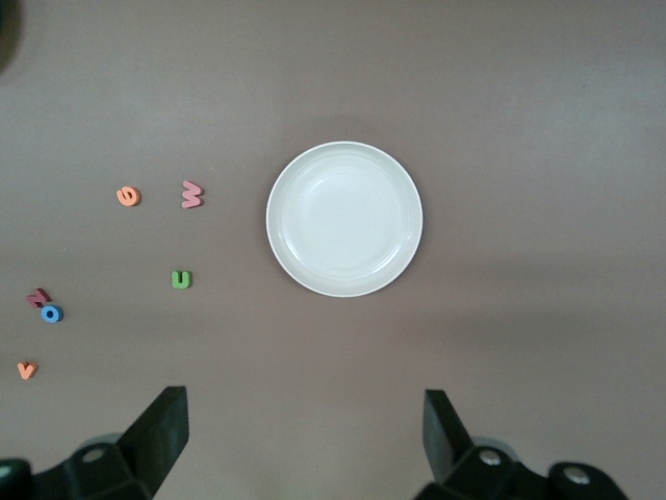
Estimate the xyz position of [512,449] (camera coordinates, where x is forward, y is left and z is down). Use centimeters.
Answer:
(59.0, -26.1, 29.2)

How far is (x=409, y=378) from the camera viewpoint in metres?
0.575

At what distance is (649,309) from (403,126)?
0.418 metres

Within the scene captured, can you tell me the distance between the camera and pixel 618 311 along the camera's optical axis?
545mm

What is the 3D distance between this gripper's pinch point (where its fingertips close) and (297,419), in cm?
47.3

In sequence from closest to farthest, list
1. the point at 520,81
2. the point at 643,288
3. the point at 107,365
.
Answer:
the point at 520,81
the point at 643,288
the point at 107,365

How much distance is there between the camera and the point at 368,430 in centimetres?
59.4

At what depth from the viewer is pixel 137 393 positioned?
0.598 meters

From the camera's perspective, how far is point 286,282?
555 millimetres

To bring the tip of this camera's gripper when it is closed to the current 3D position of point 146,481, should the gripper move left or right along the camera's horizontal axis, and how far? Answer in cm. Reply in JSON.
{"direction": "left", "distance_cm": 4.5}

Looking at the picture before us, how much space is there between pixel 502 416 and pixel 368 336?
0.229 metres

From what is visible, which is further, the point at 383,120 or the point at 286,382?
the point at 286,382

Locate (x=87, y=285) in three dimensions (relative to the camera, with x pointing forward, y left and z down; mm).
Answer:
(567, 352, 49)

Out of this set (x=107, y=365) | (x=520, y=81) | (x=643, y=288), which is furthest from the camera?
(x=107, y=365)

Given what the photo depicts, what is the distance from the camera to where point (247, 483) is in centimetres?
62.1

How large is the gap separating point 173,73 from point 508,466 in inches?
21.78

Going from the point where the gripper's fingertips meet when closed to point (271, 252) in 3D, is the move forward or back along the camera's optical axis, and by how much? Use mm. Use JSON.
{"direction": "forward", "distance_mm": 383}

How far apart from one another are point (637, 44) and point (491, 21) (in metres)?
0.177

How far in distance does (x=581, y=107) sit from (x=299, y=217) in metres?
0.380

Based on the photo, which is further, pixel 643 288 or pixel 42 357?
pixel 42 357

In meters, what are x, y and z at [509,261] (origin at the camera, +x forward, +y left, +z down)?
(0.537, -0.233, 0.014)

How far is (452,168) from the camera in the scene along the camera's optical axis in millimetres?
517

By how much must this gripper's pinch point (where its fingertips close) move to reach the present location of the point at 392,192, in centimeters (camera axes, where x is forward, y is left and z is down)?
(35.0, -8.4, -13.5)

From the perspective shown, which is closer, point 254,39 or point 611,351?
point 254,39

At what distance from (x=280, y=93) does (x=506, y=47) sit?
283mm

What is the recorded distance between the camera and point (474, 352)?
0.564 metres

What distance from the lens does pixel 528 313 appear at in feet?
1.804
